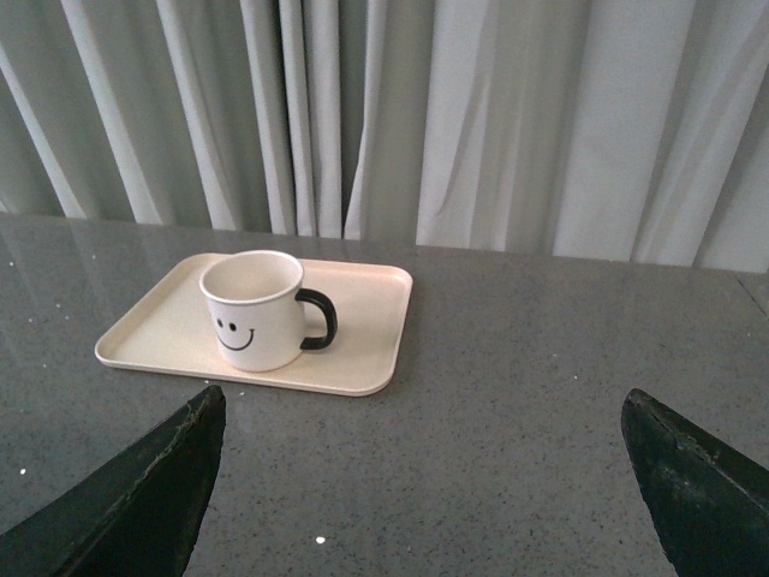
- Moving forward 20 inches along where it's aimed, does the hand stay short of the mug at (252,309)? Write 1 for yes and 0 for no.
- 0
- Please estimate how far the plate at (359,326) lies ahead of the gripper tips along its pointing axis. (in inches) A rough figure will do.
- 14 inches.
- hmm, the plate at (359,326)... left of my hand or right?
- Left.
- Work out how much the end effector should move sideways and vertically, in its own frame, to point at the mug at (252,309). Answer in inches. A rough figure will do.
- Move the gripper 5 inches to the left and 6 inches down.
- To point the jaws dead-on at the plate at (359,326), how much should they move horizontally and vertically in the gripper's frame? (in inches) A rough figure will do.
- 1 inch to the left; 9 inches down.
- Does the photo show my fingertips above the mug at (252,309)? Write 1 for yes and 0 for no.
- 0.
